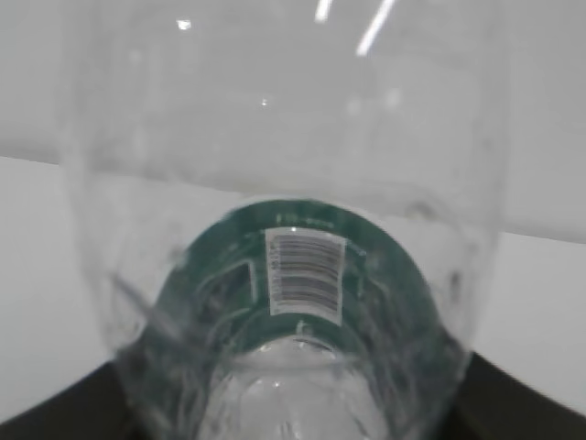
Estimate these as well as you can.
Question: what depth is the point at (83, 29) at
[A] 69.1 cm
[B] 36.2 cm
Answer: [B]

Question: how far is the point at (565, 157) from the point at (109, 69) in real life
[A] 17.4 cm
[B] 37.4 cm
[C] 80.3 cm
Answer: [B]

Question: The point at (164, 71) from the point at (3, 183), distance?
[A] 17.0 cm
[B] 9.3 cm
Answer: [A]

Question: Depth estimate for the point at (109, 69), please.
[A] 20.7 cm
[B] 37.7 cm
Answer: [B]

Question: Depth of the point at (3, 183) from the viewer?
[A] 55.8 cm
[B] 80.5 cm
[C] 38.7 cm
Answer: [C]

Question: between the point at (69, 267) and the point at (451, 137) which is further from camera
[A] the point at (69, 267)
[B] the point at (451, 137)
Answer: [B]

